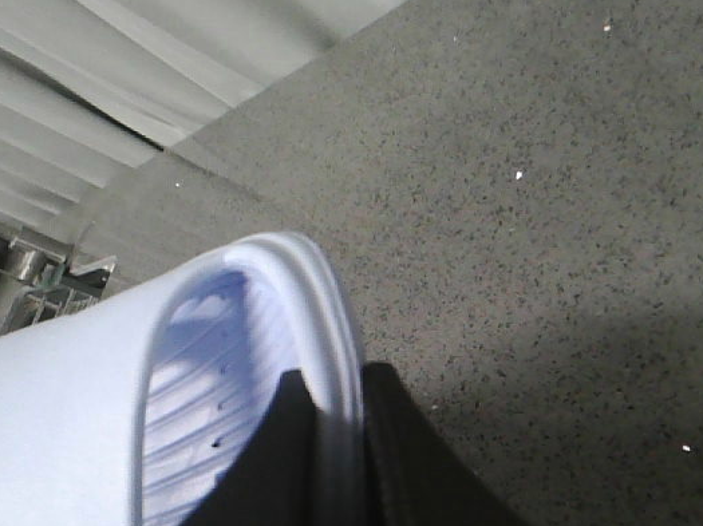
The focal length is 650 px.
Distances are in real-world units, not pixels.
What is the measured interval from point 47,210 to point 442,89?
4.043 ft

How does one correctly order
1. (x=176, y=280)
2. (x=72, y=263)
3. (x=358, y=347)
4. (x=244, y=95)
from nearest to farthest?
(x=358, y=347) < (x=176, y=280) < (x=244, y=95) < (x=72, y=263)

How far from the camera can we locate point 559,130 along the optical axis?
14.54 inches

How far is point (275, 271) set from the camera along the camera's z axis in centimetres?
12.0

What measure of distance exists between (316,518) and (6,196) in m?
1.566

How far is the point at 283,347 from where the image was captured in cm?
14.6

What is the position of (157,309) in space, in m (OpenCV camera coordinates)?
(-0.041, 0.010, 0.139)

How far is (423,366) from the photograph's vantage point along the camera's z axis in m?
0.369

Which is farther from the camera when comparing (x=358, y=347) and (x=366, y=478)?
(x=358, y=347)

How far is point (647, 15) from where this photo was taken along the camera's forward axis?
356mm

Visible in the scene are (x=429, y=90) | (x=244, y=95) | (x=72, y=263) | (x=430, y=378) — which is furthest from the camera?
(x=72, y=263)

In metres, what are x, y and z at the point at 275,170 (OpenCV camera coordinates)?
(-0.077, -0.093, 0.652)

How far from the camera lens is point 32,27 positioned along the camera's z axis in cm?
76.9

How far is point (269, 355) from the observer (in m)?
0.151

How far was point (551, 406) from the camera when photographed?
0.975ft

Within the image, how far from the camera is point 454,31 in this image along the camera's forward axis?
1.659 feet

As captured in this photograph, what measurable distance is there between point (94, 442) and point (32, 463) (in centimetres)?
1.8

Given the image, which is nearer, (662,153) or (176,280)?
(176,280)

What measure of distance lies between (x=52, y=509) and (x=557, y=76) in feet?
1.169

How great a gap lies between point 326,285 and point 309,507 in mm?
46

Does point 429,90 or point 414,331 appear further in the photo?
point 429,90

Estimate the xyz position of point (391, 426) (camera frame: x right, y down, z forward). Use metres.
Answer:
(0.006, 0.022, 0.091)

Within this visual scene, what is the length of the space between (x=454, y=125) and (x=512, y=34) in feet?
0.236
